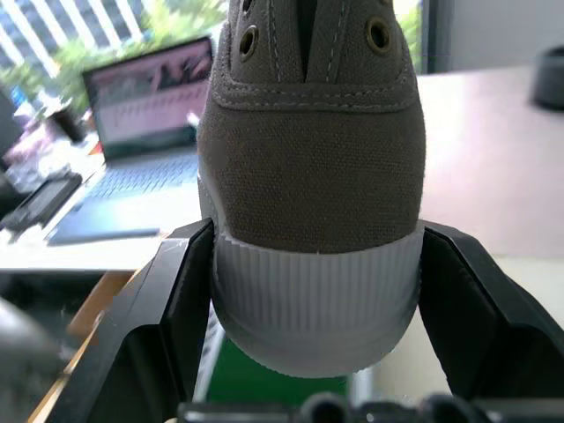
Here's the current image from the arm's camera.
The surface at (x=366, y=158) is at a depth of 7cm.
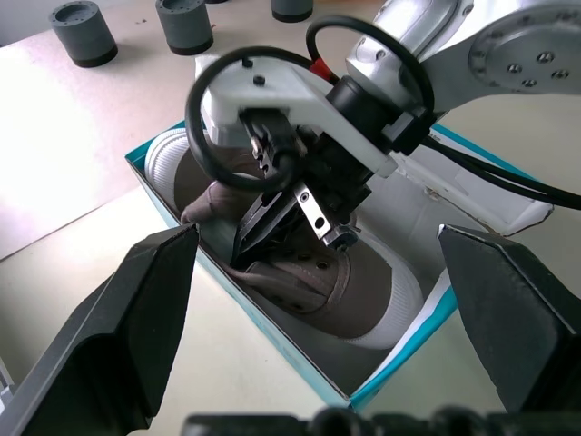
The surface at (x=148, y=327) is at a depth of 7cm.
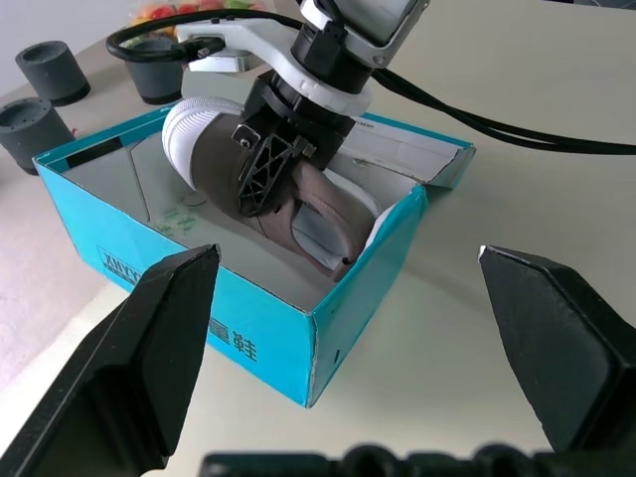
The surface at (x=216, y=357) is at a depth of 24cm.
